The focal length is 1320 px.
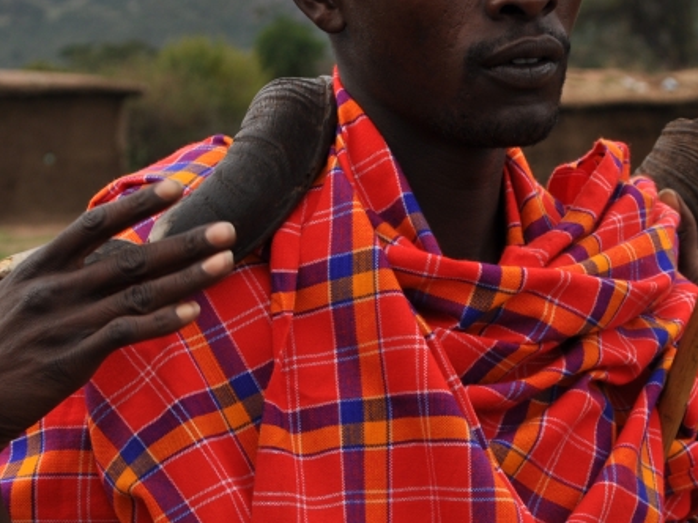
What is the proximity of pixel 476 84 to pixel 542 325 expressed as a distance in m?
0.30

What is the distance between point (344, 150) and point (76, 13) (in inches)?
3097

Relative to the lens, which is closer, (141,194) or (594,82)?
(141,194)

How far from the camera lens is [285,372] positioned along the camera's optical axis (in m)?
1.44

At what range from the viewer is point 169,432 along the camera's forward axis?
1.42 meters

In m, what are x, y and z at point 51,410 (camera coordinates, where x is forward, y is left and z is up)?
(1.37, 0.30, -0.15)

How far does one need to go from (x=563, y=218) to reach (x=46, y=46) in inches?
2857

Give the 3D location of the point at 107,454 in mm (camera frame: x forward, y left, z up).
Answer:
(1419, 251, -202)

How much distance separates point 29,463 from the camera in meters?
1.47

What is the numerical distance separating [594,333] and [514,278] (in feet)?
0.47

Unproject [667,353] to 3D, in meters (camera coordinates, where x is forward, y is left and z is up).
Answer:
(1.66, -0.40, -0.12)

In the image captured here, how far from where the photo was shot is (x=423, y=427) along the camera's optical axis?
1418mm

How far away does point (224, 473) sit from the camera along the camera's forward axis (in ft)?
4.64

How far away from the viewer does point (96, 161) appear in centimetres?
1957

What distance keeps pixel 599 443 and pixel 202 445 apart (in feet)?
1.57

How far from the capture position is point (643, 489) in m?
1.54

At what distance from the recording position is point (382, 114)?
5.49 feet

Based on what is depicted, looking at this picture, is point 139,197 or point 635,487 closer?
point 139,197

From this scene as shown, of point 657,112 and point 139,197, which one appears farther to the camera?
point 657,112

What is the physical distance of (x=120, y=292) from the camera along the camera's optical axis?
4.26 ft

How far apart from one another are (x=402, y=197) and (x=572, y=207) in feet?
1.09

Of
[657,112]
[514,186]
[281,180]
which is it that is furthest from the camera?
[657,112]

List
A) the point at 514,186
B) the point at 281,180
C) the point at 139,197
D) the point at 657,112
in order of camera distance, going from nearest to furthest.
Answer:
1. the point at 139,197
2. the point at 281,180
3. the point at 514,186
4. the point at 657,112
